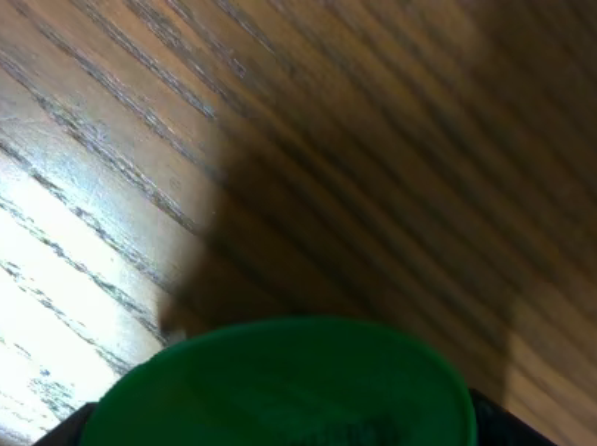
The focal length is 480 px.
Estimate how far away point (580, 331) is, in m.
0.119
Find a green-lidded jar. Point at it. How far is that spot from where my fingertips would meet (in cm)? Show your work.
Where the fingertips would meet: at (270, 438), depth ≈ 9.5 cm
Green-lidded jar: at (291, 424), depth ≈ 8.1 cm
Forward = object depth - fingertip depth = 8.1 - 9.5 = -1.4 cm
Right of the fingertips ≈ 0.4 cm
Down from the fingertips ≈ -0.7 cm
Total distance = √(forward² + right² + down²) = √((-1.4)² + 0.4² + (-0.7)²) = 1.6 cm
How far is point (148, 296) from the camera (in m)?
0.110
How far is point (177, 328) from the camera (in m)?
0.113
